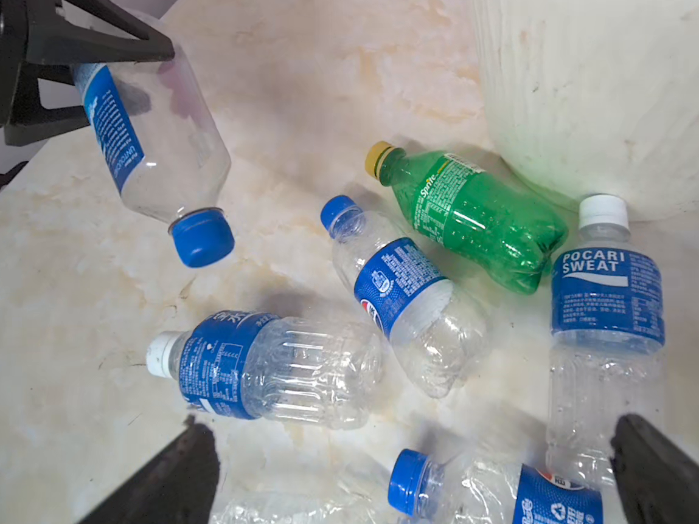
Question: Point (351, 219) — depth, in inches?
Answer: Roughly 12.5 in from the viewpoint.

Question: What distance is the blue-capped bottle at (510, 517) from the camera at, in inches?
Answer: 8.3 in, roughly.

Question: how far past the cream ribbed bin at (667, 17) is point (412, 360), depth-wise
(in inches)
Answer: My estimate is 5.4 in.

Question: Check whether the distance from the camera to point (671, 327) is below 4 in.
Answer: No

Question: camera to point (243, 406) distance pls
(in inches)
Answer: It's roughly 11.0 in from the lens.

Question: Tell me if point (368, 99) is farther away than point (437, 517).
Answer: Yes

Question: distance from camera to point (428, 131), in inches?
Answer: 14.2 in.

